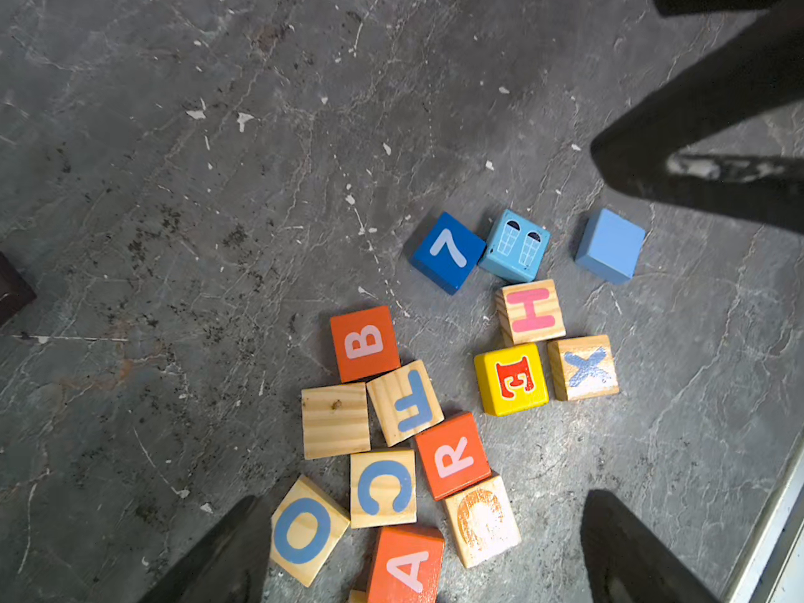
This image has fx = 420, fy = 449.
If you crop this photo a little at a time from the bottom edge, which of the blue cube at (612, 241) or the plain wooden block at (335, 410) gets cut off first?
the plain wooden block
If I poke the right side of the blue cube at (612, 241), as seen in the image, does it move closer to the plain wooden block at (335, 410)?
yes
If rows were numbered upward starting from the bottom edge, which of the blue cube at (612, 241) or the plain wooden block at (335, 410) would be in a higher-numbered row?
the blue cube
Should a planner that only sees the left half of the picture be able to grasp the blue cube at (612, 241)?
no
